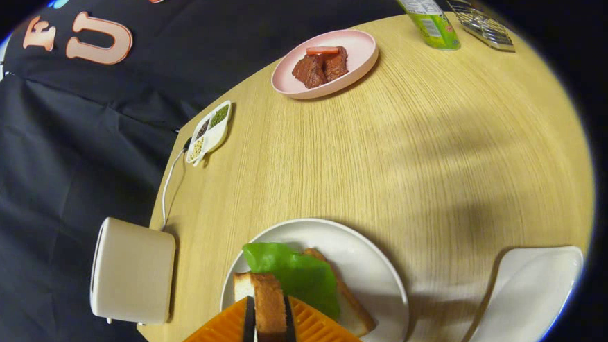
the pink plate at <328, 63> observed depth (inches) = 12.8
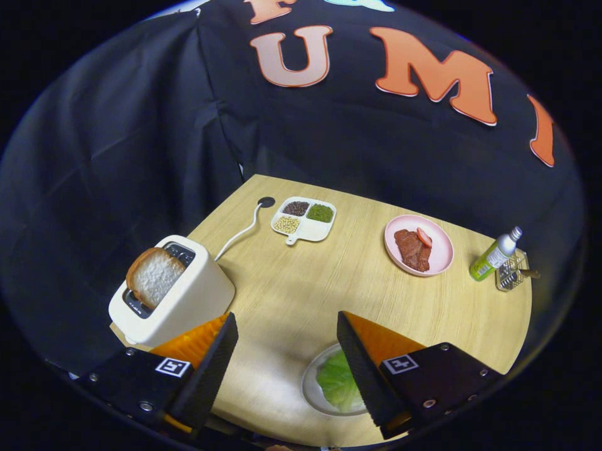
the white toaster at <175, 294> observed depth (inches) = 8.9
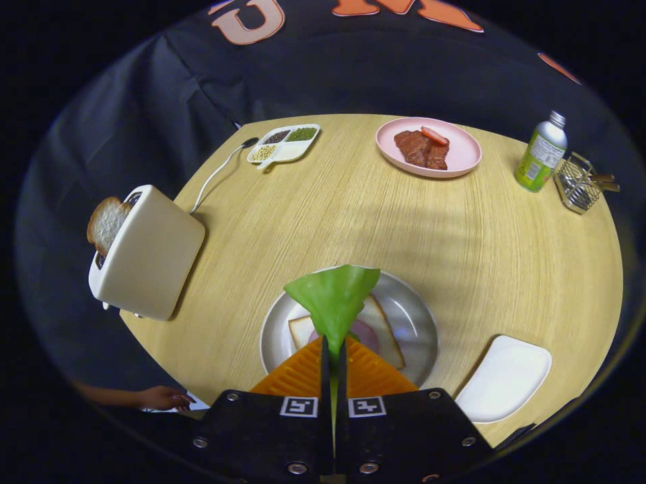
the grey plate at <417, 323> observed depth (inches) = 8.1
